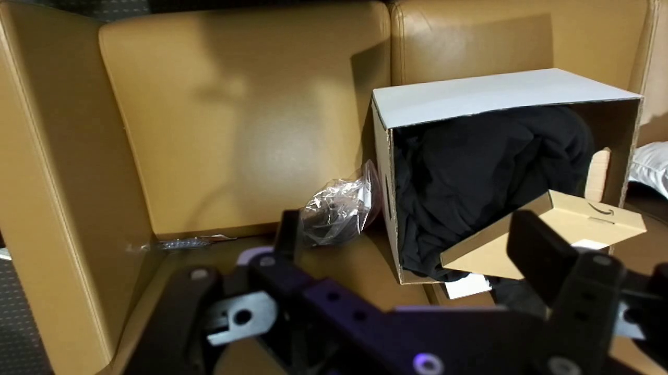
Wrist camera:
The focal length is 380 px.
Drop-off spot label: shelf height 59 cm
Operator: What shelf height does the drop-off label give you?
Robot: The label gives a shelf height of 59 cm.
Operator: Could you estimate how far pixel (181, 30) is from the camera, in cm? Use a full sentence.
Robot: Judging by eye, pixel (181, 30) is 74.9 cm from the camera.
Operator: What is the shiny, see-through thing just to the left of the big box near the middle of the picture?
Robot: It is a crumpled piece of clear plastic, like a bag or wrapper.
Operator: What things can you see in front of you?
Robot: I can see a tan couch, an open cardboard box with black fabric inside, a smaller cardboard piece with a curved arrow logo, and some clear plastic.
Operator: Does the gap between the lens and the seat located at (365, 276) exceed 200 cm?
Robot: no
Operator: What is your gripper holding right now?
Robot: Nothing that I can see.
